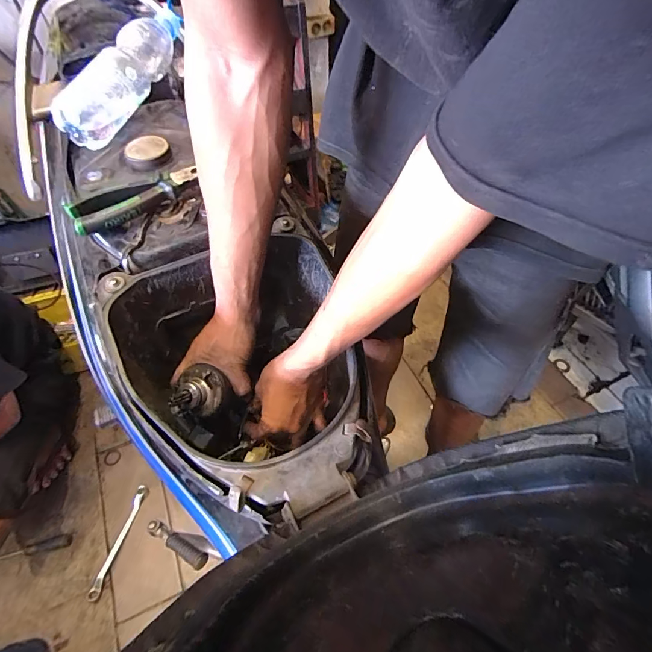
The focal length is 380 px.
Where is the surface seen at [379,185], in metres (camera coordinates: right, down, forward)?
(0.067, -0.173, 0.469)

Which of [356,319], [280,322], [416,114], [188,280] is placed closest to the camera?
[356,319]

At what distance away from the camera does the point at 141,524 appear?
996mm

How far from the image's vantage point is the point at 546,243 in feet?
1.326

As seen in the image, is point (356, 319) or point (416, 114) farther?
point (416, 114)

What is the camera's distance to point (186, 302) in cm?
45.6

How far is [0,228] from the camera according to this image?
1223mm

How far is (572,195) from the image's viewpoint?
189mm

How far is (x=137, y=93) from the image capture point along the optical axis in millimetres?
519

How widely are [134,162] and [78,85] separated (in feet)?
0.364

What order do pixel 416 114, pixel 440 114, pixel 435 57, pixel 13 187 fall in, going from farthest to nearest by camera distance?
pixel 13 187, pixel 416 114, pixel 435 57, pixel 440 114

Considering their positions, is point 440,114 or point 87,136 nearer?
point 440,114

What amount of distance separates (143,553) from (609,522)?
3.580ft

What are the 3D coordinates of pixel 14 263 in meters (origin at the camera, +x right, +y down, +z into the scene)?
(-1.016, -0.203, 1.239)

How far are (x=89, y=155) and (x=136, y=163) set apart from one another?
76 millimetres

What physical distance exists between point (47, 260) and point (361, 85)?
1251mm

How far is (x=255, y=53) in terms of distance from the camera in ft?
0.869

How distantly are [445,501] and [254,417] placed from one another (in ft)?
1.005

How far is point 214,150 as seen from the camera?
0.320m

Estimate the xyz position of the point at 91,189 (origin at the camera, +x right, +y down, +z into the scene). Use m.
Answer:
(-0.287, -0.167, 0.467)

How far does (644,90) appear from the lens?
0.139m

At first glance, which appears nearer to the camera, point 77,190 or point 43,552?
point 77,190

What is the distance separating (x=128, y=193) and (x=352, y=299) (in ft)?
0.983
